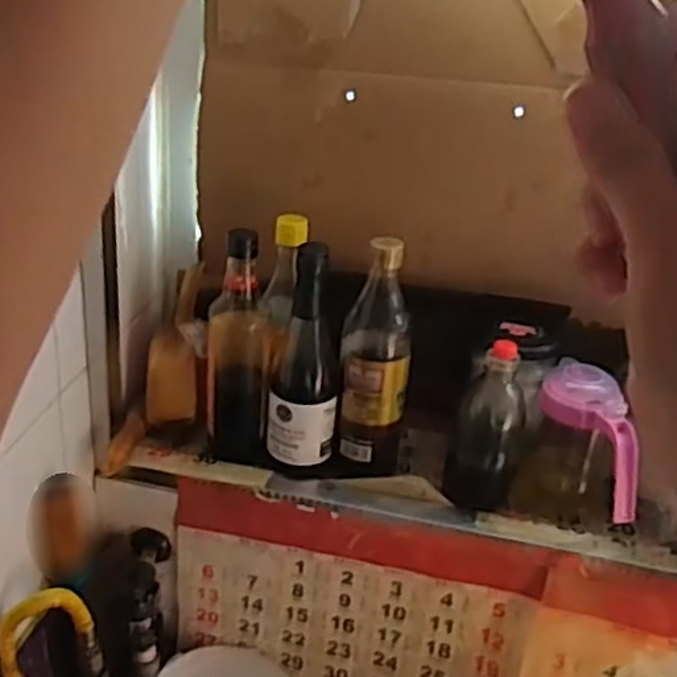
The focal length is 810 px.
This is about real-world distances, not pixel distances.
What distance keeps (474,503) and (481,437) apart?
0.247ft

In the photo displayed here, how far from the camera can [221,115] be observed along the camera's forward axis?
82.1 cm

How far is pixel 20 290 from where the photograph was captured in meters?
0.155

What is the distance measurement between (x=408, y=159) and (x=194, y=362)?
29.7 cm

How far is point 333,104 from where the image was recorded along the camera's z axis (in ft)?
2.639

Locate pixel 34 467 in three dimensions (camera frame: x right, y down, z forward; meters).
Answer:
(-0.264, 0.112, 0.674)

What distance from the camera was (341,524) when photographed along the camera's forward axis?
2.525ft

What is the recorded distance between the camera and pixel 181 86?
820 millimetres

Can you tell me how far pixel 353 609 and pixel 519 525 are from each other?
185mm

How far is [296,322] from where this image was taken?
776mm

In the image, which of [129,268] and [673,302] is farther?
[129,268]

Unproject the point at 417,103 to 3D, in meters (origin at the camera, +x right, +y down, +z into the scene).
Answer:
(0.072, -0.226, 0.797)

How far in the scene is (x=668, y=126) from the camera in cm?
25.5

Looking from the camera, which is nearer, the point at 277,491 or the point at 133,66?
the point at 133,66

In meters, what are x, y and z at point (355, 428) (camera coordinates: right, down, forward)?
(0.014, 0.090, 0.817)

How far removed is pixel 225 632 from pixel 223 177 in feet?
1.595

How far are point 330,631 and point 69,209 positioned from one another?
0.743 metres

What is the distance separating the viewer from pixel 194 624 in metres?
0.857

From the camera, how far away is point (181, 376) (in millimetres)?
836

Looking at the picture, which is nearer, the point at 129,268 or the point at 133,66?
the point at 133,66

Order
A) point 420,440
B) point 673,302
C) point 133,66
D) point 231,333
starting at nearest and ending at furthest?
point 133,66 → point 673,302 → point 231,333 → point 420,440

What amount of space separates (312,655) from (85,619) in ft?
0.866

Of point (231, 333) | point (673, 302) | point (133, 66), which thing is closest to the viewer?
point (133, 66)
